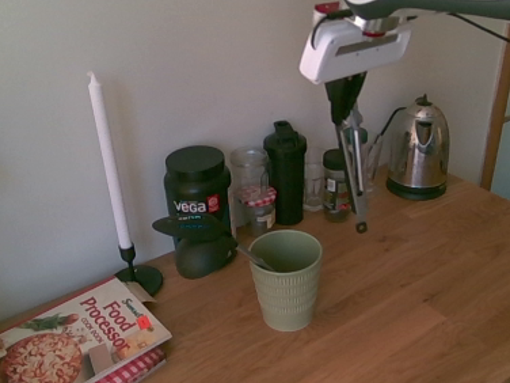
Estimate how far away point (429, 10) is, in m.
0.537
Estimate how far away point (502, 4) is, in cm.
47.9
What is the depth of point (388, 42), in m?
0.801
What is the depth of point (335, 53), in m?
0.737
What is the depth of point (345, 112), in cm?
85.3
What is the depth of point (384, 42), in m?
0.797
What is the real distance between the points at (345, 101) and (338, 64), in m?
0.092
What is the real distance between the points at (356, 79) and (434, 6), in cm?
29.3
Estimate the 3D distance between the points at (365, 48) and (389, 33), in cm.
4.9
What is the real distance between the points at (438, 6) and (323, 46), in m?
0.214
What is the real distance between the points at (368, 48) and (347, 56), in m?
0.041
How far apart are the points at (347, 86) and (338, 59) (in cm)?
7.6
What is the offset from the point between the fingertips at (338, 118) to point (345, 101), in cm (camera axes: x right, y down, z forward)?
0.7, -2.1, -4.0
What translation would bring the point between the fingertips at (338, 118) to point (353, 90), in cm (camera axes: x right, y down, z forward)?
1.9, -3.8, -4.4
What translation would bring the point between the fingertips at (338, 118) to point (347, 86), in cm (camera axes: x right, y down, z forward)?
0.9, -4.0, -6.1
